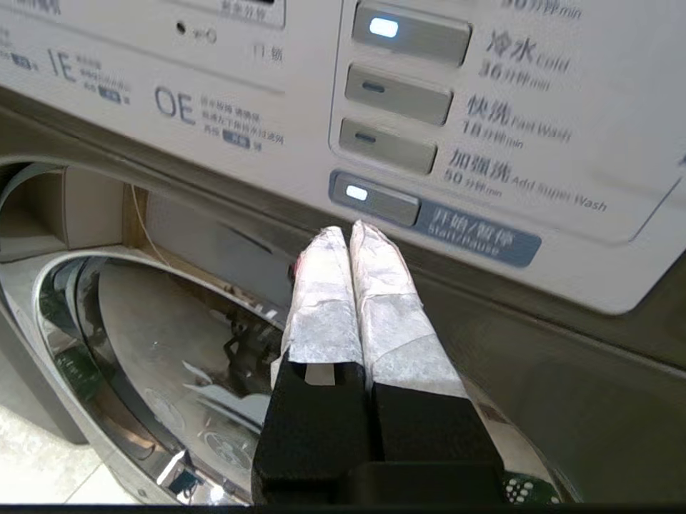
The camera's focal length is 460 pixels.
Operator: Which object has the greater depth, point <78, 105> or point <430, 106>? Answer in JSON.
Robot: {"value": "point <78, 105>"}
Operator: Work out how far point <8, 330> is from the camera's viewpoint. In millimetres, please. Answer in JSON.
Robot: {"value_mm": 604}
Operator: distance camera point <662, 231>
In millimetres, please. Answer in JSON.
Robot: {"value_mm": 129}
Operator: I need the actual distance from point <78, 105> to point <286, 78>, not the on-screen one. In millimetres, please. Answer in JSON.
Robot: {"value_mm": 114}
